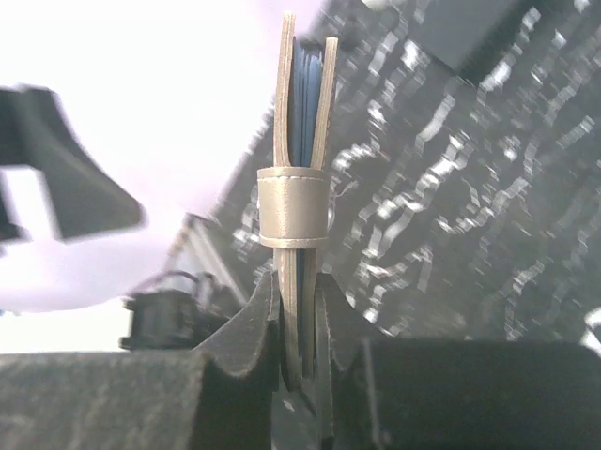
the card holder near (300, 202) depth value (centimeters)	10.7
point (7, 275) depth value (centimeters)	68.5
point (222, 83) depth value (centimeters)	69.9
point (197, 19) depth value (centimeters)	63.9
